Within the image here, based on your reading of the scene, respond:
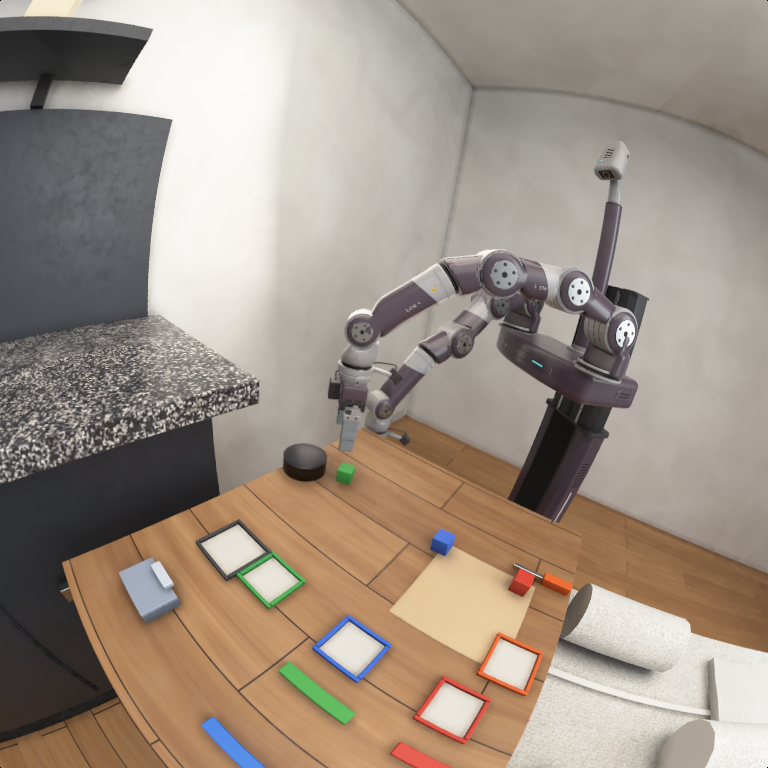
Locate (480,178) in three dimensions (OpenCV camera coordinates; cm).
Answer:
(70.2, -149.5, 198.2)

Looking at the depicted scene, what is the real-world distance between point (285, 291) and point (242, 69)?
37.53 inches

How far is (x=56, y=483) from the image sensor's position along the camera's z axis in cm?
32.9

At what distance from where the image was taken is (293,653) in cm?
29.0

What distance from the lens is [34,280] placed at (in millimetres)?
480

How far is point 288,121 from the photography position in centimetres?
94.9

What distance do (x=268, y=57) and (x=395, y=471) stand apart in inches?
58.13

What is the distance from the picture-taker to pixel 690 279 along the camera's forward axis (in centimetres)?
132.5

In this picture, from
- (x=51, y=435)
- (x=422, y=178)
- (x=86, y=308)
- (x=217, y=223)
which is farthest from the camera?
(x=422, y=178)

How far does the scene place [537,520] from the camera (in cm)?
59.9

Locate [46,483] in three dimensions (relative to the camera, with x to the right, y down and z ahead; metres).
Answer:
(-0.555, 0.164, 0.311)

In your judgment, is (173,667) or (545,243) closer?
(173,667)

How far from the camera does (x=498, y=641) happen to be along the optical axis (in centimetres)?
33.6

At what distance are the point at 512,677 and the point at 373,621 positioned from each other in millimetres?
207

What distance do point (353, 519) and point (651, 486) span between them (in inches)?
91.10

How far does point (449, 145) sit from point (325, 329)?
5.310 feet

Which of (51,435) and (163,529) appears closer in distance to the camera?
(51,435)

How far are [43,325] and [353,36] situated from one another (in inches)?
67.20

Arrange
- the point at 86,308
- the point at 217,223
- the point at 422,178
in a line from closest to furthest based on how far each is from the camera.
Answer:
the point at 86,308 → the point at 217,223 → the point at 422,178

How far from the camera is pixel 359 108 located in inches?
45.88

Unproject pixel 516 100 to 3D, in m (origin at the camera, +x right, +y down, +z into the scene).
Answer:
(0.980, -2.097, 1.629)

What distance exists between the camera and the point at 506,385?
2236mm

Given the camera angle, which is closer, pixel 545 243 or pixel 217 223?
pixel 217 223
